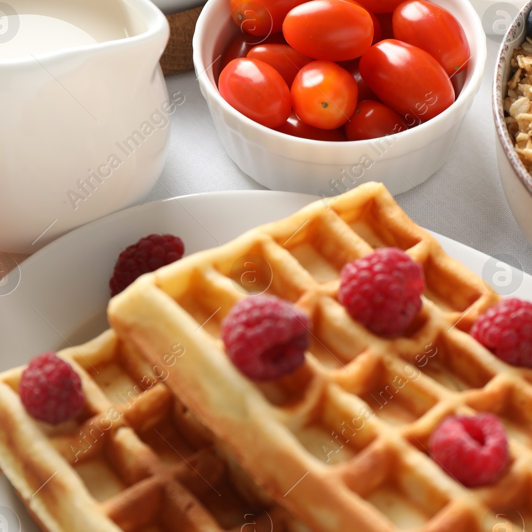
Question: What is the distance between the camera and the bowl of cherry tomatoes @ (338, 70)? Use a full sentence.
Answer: The distance from the camera to the bowl of cherry tomatoes @ (338, 70) is 534 mm.

